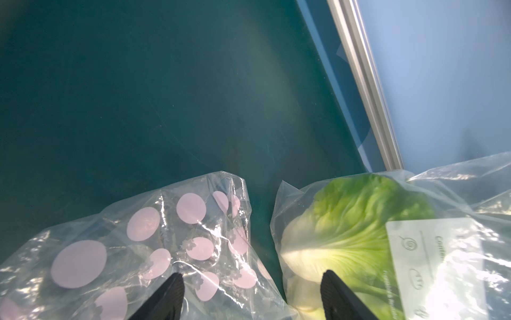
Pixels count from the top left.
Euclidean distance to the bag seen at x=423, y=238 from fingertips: 14.7 centimetres.
